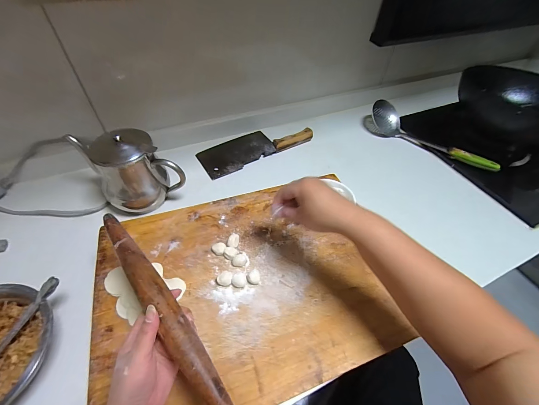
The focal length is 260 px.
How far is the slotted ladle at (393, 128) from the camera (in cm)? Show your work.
Edge pixels: (374, 103), (497, 171)
Actual size ≈ 38.1 cm
Apparent size = √((497 - 374)² + (171 - 103)²) = 141 px
Depth = focal length × actual size / apparent size = 260 × 38.1 / 141 = 70.3 cm
